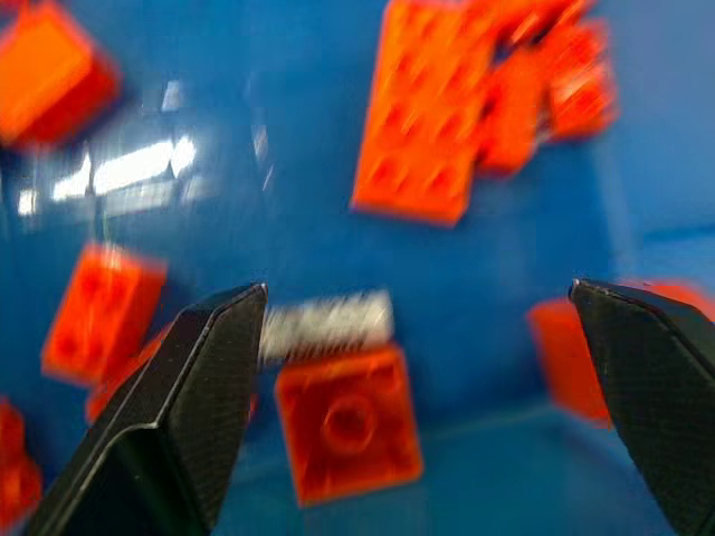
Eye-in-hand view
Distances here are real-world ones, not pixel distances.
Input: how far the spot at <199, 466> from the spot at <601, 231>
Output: 13.3 cm
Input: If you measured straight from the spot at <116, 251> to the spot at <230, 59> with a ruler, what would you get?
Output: 7.1 cm
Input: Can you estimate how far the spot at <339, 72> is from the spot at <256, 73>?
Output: 2.7 cm
